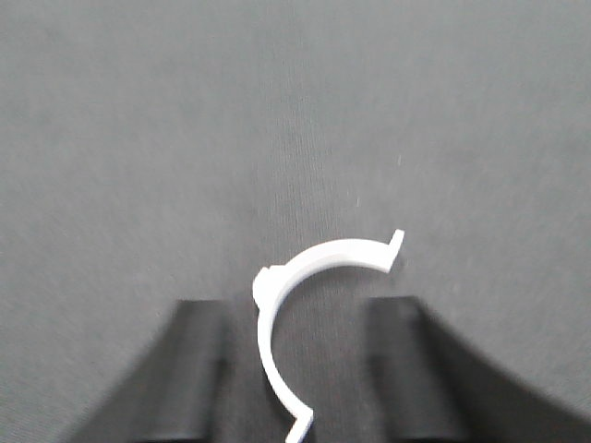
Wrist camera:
Who's farther from the camera here, the spot at (239, 58) or the spot at (117, 225)? Answer: The spot at (239, 58)
Who's farther from the camera here, the spot at (157, 69) or the spot at (27, 246)? Answer: The spot at (157, 69)
What's the depth of the spot at (501, 221) in this frame? Answer: 13 inches
Find the distance between the spot at (68, 347) and the camera. Answer: 12 inches
How much distance separates the camera from the spot at (189, 156)? Answer: 14 inches
Distance from the spot at (501, 221) to the spot at (239, 58)? Answer: 11 inches
Judging from the image, how far is the spot at (27, 246) from the spot at (117, 225)? Answer: 2 inches
